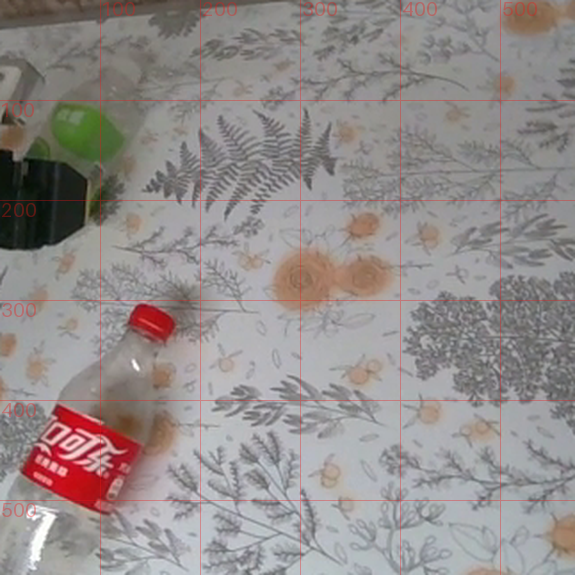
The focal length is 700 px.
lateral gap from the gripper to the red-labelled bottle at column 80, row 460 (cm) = left: 9
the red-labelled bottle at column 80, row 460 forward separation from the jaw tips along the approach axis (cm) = 24
